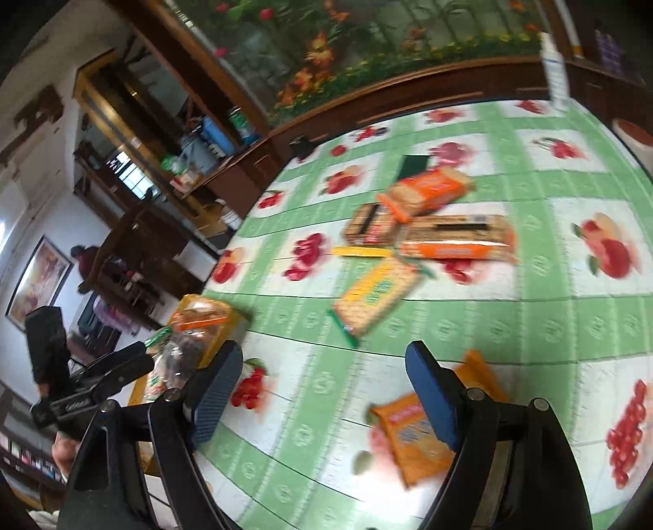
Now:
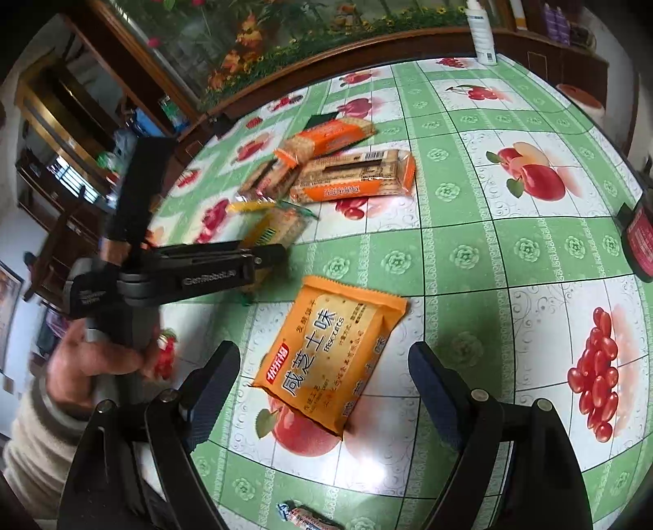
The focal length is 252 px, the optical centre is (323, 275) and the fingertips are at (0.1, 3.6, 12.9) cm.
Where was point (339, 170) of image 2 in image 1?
[449, 230]
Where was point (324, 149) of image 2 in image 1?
[432, 205]
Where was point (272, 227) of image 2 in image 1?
[388, 278]
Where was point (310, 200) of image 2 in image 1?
[420, 256]
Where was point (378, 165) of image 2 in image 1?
[487, 230]
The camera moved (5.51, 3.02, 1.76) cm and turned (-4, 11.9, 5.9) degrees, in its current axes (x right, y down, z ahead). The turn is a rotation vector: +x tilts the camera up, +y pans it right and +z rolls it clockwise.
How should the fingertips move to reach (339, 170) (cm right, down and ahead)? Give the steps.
Same point in image 1: (449, 230)
Lens distortion: too large to triangulate
Estimated depth ≈ 22.4 cm
Right of the camera ≈ 1.5 cm
Down from the camera ≈ -9.9 cm
From the fingertips = (right, down, depth) − fingertips = (1.5, -9.9, 22.4) − (0.1, 3.6, 12.9) = (1.4, -13.5, 9.5) cm
Between the fingers? no
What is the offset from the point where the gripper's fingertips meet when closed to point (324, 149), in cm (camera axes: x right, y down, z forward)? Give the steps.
Same point in image 1: (432, 205)
Lens distortion: too large to triangulate
Estimated depth ≈ 25.2 cm
Right of the camera ≈ 0.1 cm
Down from the camera ≈ -13.8 cm
From the fingertips = (right, down, depth) − fingertips = (0.1, -13.8, 25.2) − (0.1, 3.6, 12.9) = (0.0, -17.4, 12.3) cm
Between the fingers? no
